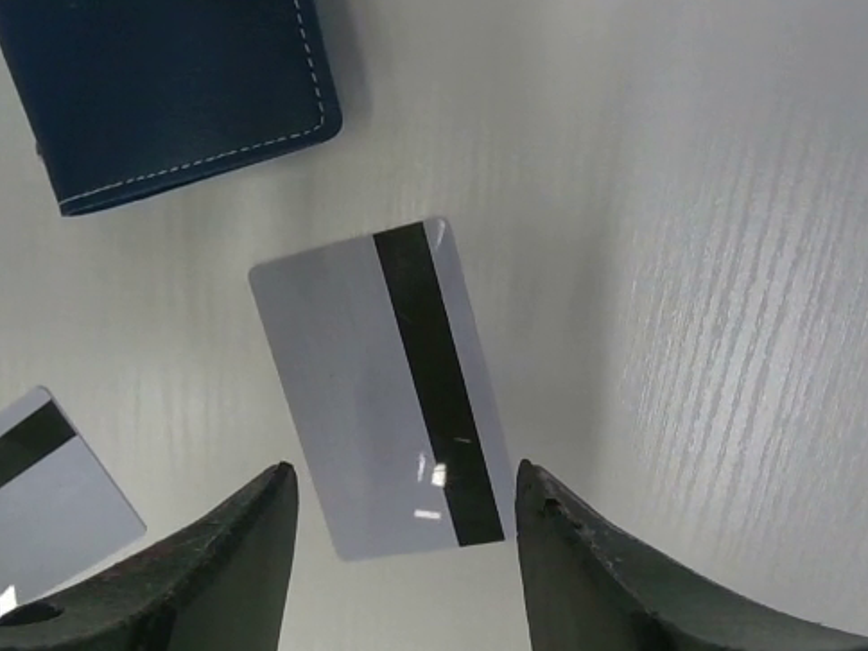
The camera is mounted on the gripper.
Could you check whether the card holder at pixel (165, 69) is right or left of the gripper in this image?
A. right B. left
B.

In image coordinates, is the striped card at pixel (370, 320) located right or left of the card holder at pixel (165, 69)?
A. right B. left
A.

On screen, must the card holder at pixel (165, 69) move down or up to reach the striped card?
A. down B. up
A.

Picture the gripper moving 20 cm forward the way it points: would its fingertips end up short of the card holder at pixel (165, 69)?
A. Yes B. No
B.

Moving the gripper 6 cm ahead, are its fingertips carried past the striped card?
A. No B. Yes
B.

